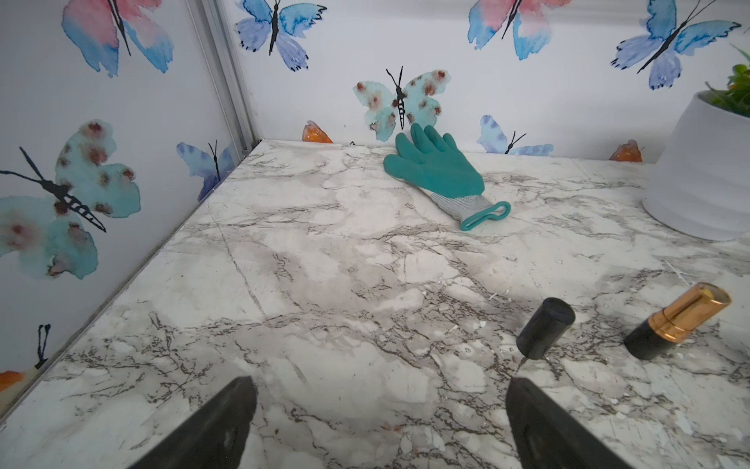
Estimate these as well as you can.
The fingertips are 8.6 centimetres off the tabletop.
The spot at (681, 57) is 12.3 centimetres above the tabletop.
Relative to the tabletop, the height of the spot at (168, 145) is 3.8 centimetres.
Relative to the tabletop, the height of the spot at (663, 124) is 3.9 centimetres.
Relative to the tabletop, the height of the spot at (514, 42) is 13.2 centimetres.
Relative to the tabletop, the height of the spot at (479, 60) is 11.0 centimetres.
